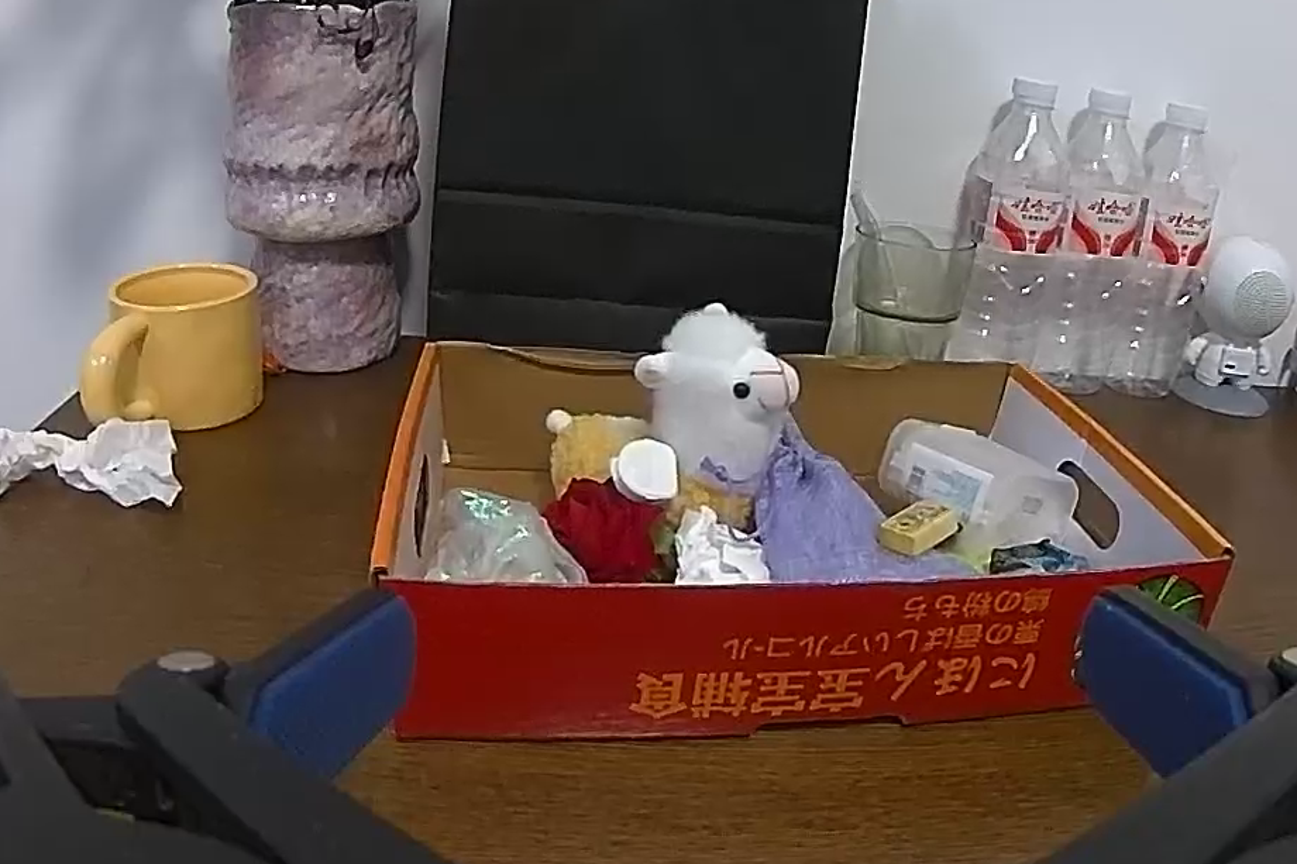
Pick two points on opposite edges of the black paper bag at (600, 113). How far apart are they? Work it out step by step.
Physical span ≈ 25.2 cm
Opposite edges: (441, 98), (853, 138)
Apparent span = √((853 - 441)² + (138 - 98)²) = 414 px
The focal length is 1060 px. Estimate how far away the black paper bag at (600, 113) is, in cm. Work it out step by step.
Depth = focal length · physical span / apparent span = 1060 · 25.2 / 414 = 64.5 cm
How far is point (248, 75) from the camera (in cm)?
58.2
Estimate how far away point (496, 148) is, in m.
0.62
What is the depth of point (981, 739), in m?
0.38
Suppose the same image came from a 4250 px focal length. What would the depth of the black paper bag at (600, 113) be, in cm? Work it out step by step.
Depth = focal length · physical span / apparent span = 4250 · 25.2 / 414 = 258.7 cm
